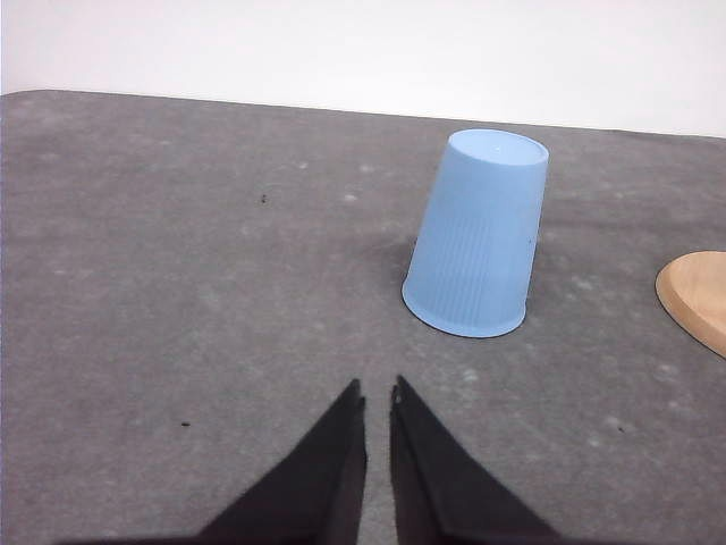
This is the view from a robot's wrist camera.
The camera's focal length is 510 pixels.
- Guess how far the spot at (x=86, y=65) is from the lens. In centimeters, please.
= 63.8
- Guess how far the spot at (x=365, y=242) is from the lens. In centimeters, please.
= 40.9
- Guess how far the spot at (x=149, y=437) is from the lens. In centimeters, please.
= 24.1
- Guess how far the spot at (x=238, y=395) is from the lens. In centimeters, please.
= 26.6
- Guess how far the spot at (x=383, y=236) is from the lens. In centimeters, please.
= 42.1
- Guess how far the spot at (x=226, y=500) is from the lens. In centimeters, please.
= 21.8
